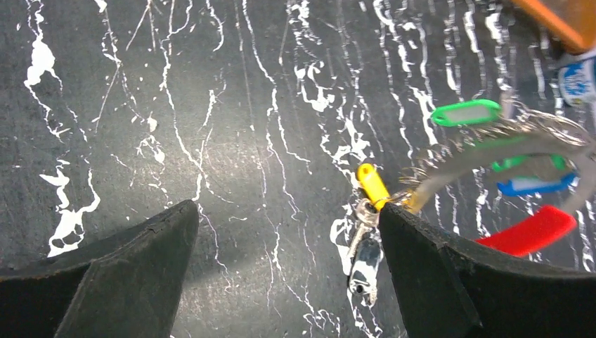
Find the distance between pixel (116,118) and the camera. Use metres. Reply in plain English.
Roughly 0.191 m.
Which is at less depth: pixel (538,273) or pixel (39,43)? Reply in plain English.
Pixel (538,273), by the look of it.
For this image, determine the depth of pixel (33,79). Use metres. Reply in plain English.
The camera is 0.174 m from pixel (33,79).
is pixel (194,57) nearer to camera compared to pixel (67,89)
no
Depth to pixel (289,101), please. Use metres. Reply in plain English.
Close to 0.247 m.
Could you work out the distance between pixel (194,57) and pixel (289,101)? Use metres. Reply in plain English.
About 0.078 m apart.
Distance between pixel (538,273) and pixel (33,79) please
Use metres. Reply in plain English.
Around 0.241 m.
